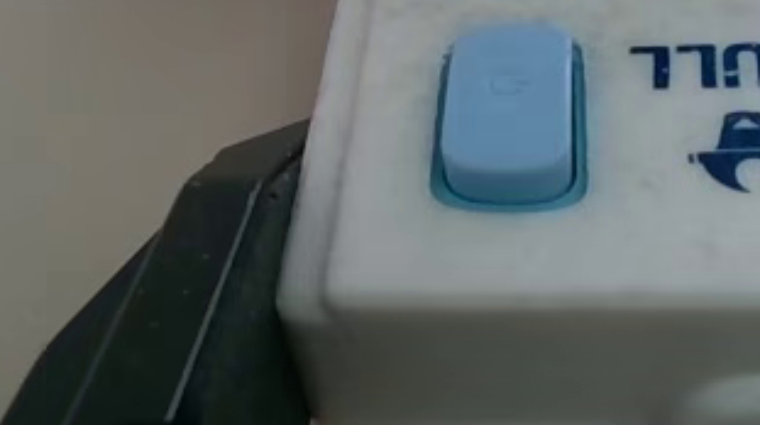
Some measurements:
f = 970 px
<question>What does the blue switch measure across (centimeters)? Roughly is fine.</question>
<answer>1</answer>
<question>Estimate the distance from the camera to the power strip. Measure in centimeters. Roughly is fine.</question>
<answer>8</answer>
